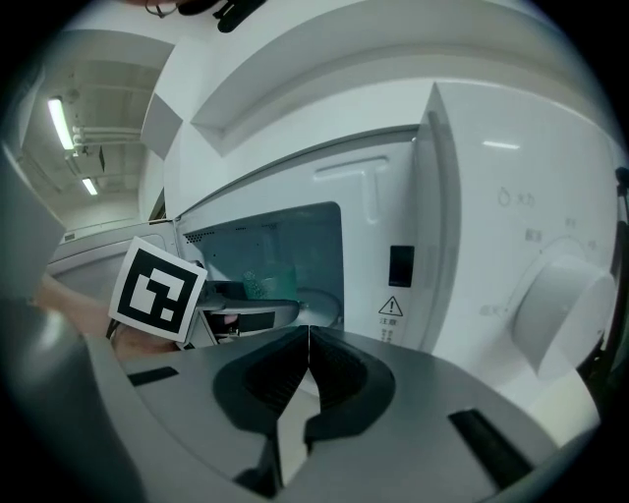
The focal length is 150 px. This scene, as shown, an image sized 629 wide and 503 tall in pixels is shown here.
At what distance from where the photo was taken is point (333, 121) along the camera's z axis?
0.31 metres

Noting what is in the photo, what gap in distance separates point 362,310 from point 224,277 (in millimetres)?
316

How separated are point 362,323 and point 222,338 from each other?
13.2cm

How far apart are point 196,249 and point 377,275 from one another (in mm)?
298

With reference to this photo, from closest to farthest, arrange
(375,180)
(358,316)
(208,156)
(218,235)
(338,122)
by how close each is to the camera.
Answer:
(375,180) < (358,316) < (218,235) < (338,122) < (208,156)

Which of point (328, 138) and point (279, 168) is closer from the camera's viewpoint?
point (279, 168)

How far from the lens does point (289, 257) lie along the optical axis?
0.43 m

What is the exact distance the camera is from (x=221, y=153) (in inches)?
20.80

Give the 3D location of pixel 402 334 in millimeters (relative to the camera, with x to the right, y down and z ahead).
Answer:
(50, 47, 71)

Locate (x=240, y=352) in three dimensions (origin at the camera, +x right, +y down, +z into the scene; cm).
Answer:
(-3.6, 5.0, 6.1)

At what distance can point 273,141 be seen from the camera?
0.40 meters

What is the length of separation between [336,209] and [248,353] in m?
0.09

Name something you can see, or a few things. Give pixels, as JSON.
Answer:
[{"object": "cup", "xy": [267, 286]}, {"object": "round dial", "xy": [555, 319]}]

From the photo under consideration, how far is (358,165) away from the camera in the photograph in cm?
6.6

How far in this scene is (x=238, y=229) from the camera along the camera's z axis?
318mm

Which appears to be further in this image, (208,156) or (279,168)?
(208,156)

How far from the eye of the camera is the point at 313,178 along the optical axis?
7.9cm

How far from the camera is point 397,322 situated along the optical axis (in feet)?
0.24
